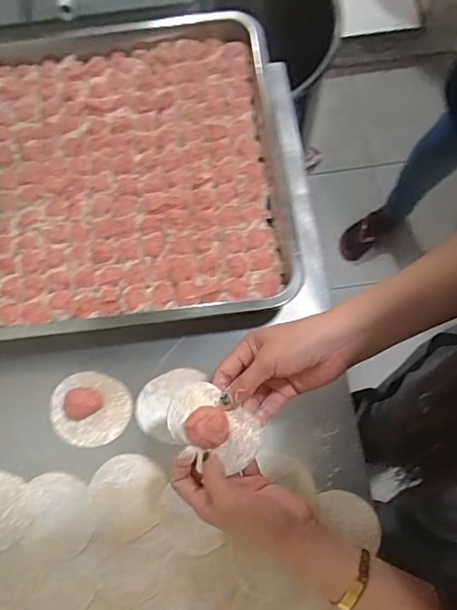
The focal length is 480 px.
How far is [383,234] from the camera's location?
1.554 m

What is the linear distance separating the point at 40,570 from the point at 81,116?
0.523m

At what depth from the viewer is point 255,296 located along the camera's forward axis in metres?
0.535

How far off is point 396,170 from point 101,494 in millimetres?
1523

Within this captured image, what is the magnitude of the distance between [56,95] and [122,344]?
1.069ft

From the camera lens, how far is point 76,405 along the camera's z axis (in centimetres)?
49.1

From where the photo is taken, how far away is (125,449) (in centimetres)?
50.4

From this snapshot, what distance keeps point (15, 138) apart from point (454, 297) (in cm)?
52.7

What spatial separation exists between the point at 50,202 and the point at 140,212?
4.12 inches

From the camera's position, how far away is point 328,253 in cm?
154.8

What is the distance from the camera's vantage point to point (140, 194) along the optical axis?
602 mm

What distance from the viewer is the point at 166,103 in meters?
0.660

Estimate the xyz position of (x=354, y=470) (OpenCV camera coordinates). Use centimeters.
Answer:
(12.9, 17.6, 47.4)

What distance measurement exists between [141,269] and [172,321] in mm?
80

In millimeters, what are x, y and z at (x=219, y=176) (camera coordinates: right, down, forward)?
(-13, -129, 610)

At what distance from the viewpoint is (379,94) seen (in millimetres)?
1888

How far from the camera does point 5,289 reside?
541mm

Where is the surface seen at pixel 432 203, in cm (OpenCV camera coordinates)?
(57.6, -24.6, 151.9)
